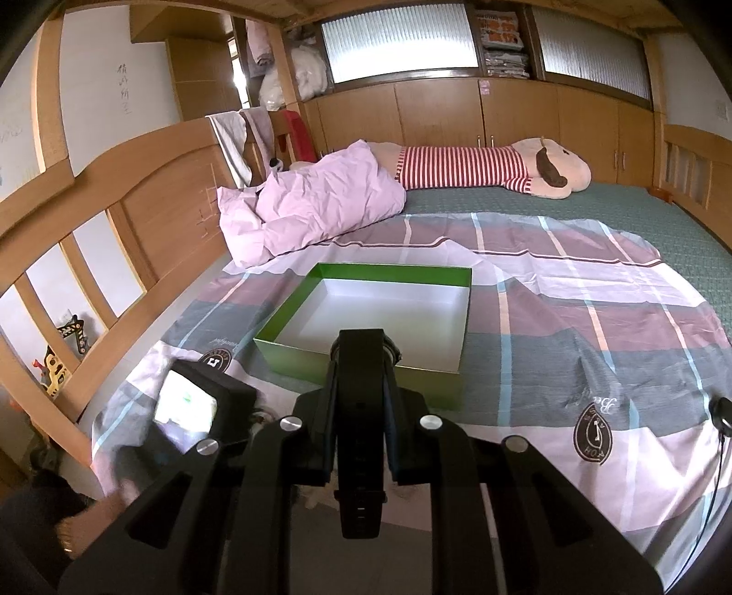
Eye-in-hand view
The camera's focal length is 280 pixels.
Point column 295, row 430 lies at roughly 7.3 cm from the camera.
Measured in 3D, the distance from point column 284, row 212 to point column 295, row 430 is 75.8 cm.
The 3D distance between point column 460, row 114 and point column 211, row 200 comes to 107.4 cm.
